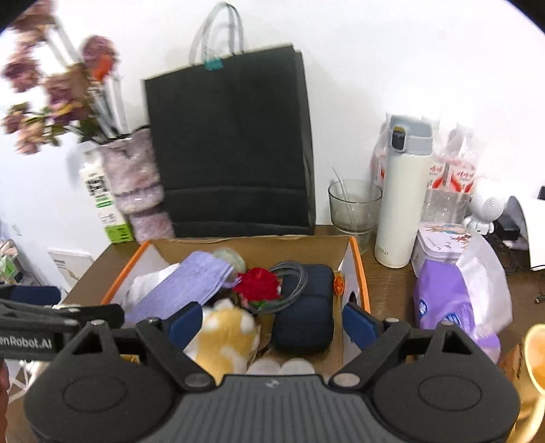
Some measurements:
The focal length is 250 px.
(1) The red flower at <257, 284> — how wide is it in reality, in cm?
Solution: about 6.0 centimeters
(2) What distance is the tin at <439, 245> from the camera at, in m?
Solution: about 0.309 meters
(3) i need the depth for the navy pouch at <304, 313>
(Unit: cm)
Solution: about 29.4 centimeters
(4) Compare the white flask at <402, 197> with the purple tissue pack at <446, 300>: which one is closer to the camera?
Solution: the purple tissue pack
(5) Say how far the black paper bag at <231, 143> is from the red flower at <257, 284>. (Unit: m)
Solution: about 0.198 meters
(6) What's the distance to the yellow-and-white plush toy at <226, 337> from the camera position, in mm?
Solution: about 242 millimeters
